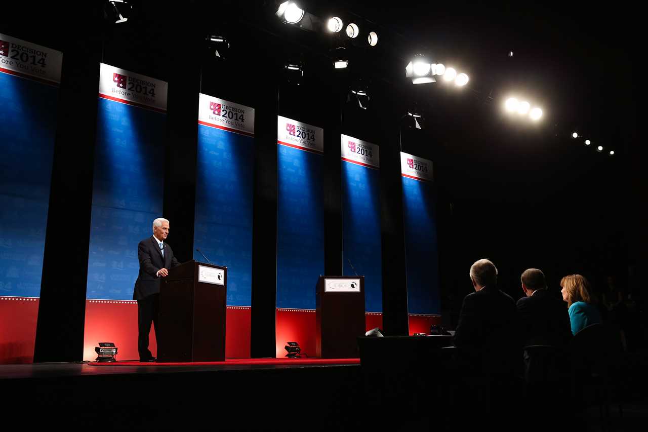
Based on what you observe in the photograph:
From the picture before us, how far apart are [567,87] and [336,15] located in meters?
3.47

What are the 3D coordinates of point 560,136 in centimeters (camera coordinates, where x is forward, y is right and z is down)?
(805, 371, -124)

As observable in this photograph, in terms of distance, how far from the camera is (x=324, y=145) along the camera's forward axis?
25.7ft

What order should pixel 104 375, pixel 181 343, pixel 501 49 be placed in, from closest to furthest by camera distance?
pixel 104 375 → pixel 181 343 → pixel 501 49

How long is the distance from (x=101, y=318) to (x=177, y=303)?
1.79 meters

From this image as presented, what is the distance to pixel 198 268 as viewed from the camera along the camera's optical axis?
3896mm

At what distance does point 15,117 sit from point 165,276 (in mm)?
2415

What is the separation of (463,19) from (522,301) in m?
3.56

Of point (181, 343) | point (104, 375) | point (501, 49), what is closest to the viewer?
point (104, 375)

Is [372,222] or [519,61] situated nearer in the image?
[519,61]

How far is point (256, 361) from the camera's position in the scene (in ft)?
14.5

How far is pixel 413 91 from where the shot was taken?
706 cm

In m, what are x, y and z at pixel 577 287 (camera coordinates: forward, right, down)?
(3.51, 1.74, 0.49)

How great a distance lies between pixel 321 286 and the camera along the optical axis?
519 cm

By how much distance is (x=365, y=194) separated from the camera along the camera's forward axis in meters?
7.86

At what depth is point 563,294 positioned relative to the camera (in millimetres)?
3568

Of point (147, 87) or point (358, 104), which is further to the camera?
point (358, 104)

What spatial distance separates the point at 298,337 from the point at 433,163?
13.2ft

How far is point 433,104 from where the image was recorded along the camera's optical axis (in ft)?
24.9

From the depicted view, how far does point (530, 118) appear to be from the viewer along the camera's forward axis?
293 inches

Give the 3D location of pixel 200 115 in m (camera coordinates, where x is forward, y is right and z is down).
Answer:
(6.30, -1.52, -1.23)

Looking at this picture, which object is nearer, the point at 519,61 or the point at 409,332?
the point at 519,61

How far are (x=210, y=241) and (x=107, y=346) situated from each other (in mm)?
1743
